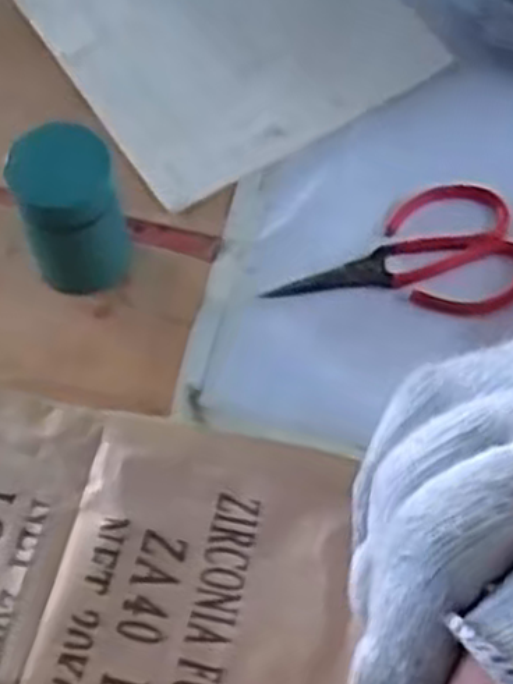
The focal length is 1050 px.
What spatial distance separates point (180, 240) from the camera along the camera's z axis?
2.421ft

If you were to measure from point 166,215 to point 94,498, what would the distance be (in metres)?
0.21

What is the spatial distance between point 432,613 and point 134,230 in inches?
22.57

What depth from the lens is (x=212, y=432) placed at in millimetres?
659

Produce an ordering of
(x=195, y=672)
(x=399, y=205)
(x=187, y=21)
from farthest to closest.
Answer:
(x=187, y=21) > (x=399, y=205) > (x=195, y=672)

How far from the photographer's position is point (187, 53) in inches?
32.18

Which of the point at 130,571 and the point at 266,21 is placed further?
the point at 266,21

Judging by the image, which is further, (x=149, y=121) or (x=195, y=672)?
(x=149, y=121)

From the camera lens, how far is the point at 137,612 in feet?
1.98

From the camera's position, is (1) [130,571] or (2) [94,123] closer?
(1) [130,571]

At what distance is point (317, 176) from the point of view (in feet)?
2.50

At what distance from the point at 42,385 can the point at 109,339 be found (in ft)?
0.17

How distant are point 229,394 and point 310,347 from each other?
0.213ft

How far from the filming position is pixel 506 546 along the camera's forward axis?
0.634ft

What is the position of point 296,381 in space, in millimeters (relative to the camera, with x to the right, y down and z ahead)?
(26, 26, 692)

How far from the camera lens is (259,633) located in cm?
60.3

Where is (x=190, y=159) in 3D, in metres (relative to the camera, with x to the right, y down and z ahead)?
(-0.046, -0.126, 0.770)

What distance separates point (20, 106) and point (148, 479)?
30.3 centimetres

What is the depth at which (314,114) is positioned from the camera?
2.589ft

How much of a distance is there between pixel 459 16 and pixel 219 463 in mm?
394

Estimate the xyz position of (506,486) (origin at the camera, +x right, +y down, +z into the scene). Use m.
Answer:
(0.047, 0.027, 0.194)

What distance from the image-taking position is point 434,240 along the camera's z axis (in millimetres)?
731

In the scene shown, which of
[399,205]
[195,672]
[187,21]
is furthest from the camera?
[187,21]
